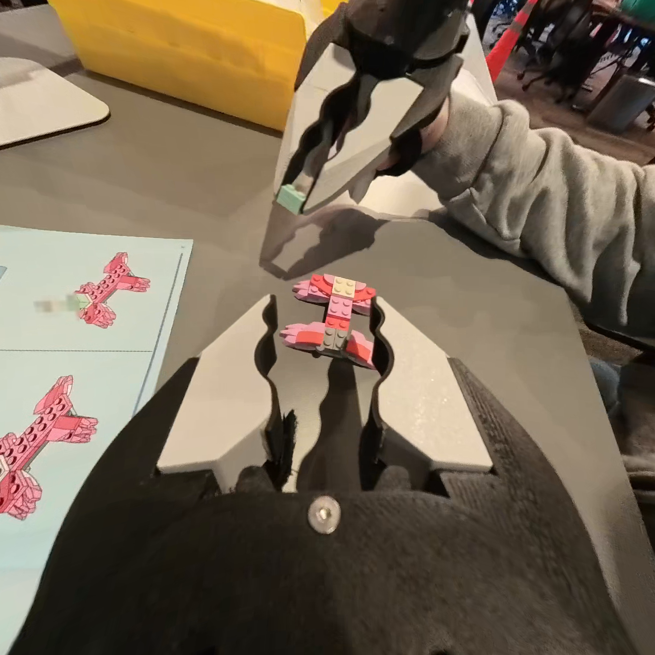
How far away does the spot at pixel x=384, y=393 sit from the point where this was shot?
8 centimeters.
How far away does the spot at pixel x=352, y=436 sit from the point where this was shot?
16 centimeters.
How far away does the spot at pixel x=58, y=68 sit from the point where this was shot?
32 centimeters.
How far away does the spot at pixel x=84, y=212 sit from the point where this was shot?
21 centimeters.
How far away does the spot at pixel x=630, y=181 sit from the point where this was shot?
23 centimeters.
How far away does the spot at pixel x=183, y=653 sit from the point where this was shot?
4 centimeters.
